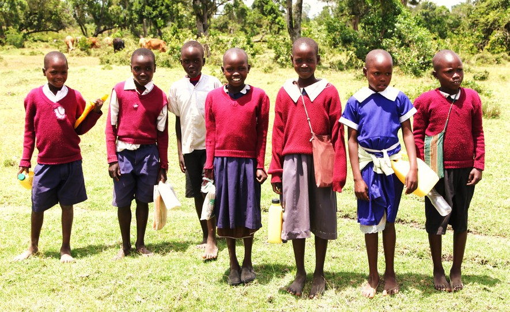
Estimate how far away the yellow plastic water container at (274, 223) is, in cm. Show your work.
Edge pixels: (275, 198), (274, 243)
Physical size ≈ 31.3 cm
Size in pixels = √((275 − 274)² + (243 − 198)²) = 45 px
Focal length ≈ 480 px
Distance from the camera = focal length × physical size / size in pixels = 480 × 31.3 / 45 = 333.9 cm
